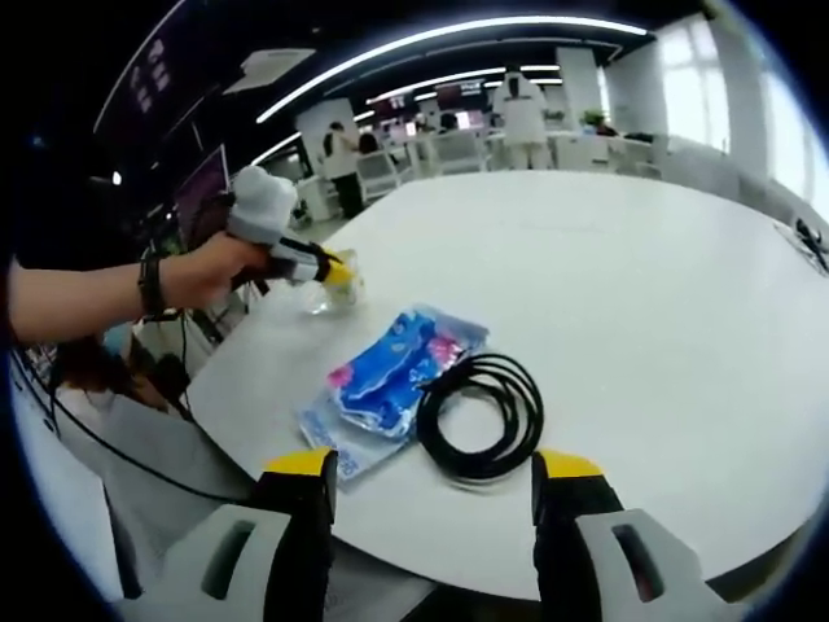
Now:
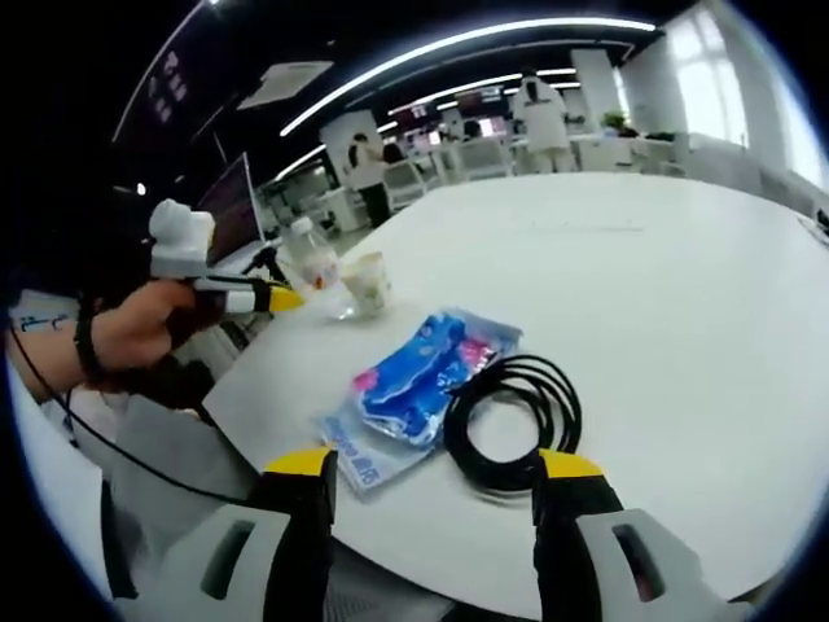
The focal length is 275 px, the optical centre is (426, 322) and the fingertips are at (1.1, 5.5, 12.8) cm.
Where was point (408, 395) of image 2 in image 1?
[383, 391]
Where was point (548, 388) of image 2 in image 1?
[513, 384]
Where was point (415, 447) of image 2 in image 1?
[390, 440]
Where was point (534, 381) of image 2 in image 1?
[500, 378]
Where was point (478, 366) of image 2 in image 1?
[448, 362]
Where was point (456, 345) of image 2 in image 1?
[427, 343]
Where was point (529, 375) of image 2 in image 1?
[495, 372]
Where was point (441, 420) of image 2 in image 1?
[413, 414]
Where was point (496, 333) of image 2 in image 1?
[464, 332]
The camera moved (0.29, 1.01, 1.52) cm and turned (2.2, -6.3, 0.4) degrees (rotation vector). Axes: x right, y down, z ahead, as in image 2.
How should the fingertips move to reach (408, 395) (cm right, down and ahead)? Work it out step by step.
In image 1: (383, 391)
Lens distortion: small
With the camera's turn undone = (383, 391) rotated by (-2.2, 6.3, -0.4) degrees = (414, 402)
Disparity in y = 402 - 395 = 7 px, too small to triangulate
Estimated depth ~ 23.6 cm
Right of the camera ~ -1.6 cm
Down from the camera ~ 6.5 cm
From the fingertips = (right, down, depth) - fingertips = (-1.6, 6.5, 23.6) - (1.1, 5.5, 12.8) = (-2.7, 1.0, 10.8) cm
Between the fingers? no
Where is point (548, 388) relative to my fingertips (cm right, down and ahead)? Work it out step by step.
In image 1: (513, 384)
Lens distortion: small
With the camera's turn undone = (513, 384) rotated by (-2.2, 6.3, -0.4) degrees = (549, 397)
Disparity in y = 397 - 388 = 9 px, too small to triangulate
Estimated depth ~ 21.2 cm
Right of the camera ~ 10.3 cm
Down from the camera ~ 5.6 cm
From the fingertips = (right, down, depth) - fingertips = (10.3, 5.6, 21.2) - (1.1, 5.5, 12.8) = (9.2, 0.1, 8.4) cm
Between the fingers? no
